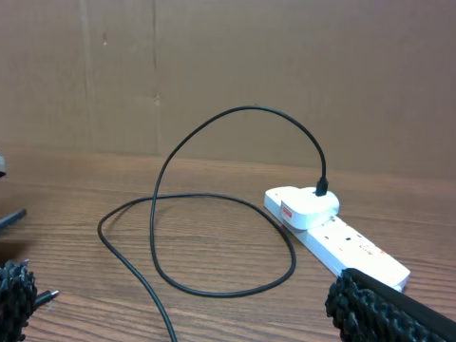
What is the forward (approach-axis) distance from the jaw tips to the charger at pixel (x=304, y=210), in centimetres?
24.9 centimetres

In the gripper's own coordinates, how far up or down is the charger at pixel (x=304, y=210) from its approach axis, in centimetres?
down 12.9 centimetres

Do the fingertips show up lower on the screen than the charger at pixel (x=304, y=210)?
yes

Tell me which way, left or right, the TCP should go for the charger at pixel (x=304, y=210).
right

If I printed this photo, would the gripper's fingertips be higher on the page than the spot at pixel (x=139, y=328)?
yes

